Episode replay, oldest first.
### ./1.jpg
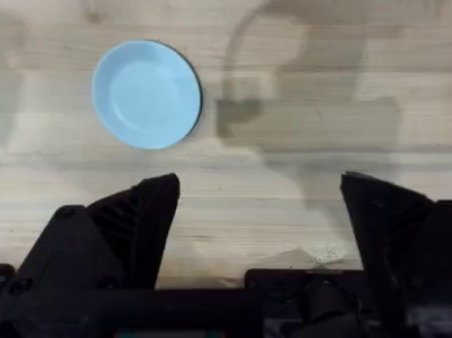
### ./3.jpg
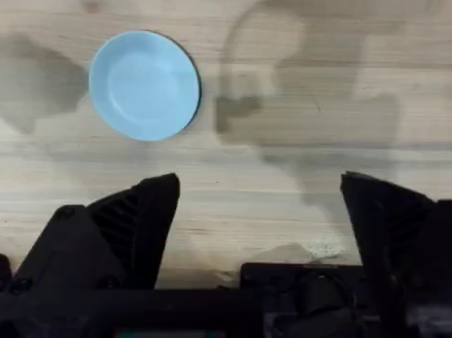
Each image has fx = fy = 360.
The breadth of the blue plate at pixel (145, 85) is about 11.7 cm.
